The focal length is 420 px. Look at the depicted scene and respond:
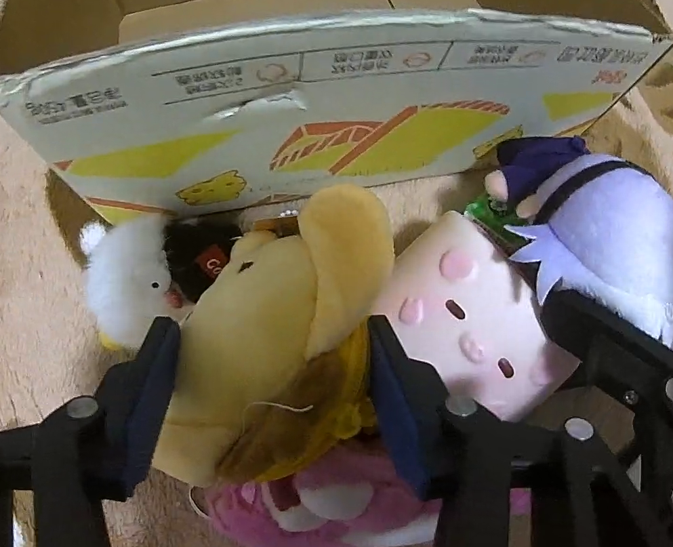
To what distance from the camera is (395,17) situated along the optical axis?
0.259ft

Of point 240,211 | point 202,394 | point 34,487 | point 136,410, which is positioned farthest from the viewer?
point 240,211

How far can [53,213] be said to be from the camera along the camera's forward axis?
0.17 m

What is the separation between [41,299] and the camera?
0.16 meters

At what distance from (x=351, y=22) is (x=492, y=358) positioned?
0.10 metres

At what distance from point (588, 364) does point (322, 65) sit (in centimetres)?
11.0

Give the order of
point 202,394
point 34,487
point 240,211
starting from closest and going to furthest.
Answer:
1. point 34,487
2. point 202,394
3. point 240,211

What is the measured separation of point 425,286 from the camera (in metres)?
0.14

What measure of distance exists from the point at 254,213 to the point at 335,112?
3.07 inches

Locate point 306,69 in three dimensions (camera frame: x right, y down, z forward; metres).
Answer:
(-0.006, -0.048, 0.091)

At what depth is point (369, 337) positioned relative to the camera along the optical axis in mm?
113

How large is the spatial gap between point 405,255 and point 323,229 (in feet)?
0.15

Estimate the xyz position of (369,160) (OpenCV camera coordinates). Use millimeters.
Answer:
(13, -42, 154)

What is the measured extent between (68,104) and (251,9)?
0.17 m

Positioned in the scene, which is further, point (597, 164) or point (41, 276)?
point (41, 276)

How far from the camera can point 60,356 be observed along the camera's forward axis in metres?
0.16

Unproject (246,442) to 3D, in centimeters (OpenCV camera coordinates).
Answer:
(-2.2, 4.5, 10.2)

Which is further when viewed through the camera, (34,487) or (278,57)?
(278,57)

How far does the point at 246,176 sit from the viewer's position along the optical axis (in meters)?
0.14

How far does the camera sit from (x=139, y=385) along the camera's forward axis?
0.270 ft

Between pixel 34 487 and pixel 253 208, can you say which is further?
pixel 253 208

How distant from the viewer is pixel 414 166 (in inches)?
6.76

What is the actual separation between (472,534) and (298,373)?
6.3cm
